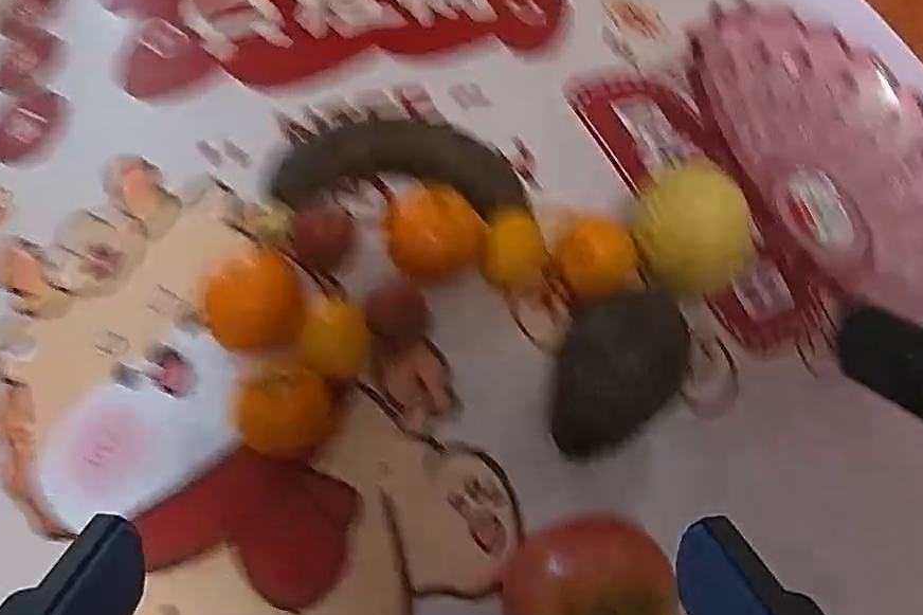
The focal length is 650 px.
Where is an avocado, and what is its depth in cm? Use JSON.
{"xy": [620, 364], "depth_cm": 25.3}
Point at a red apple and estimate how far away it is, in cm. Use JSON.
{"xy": [585, 590], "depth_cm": 20.3}
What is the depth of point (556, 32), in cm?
41.5
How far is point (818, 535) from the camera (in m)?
0.274
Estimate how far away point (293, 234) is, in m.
0.292
